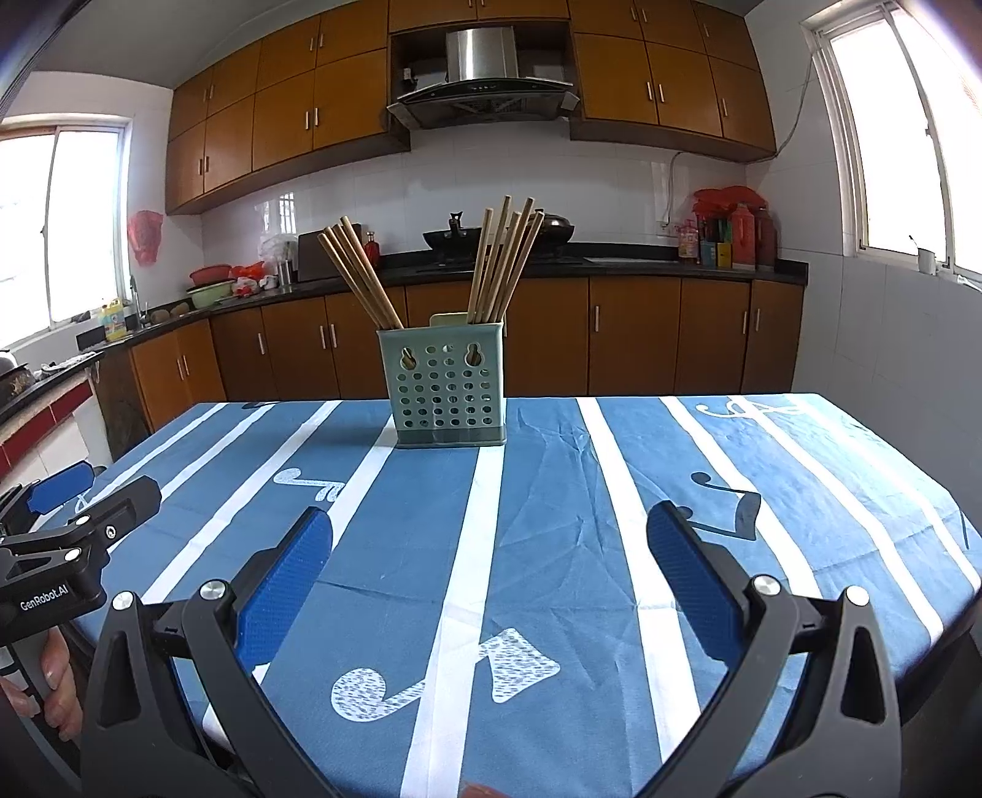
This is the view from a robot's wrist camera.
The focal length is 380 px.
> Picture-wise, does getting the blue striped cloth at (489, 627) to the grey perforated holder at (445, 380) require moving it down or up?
Up.
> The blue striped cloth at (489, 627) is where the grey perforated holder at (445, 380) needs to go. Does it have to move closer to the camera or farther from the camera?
Closer.
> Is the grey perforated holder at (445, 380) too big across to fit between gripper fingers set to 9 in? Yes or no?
No.
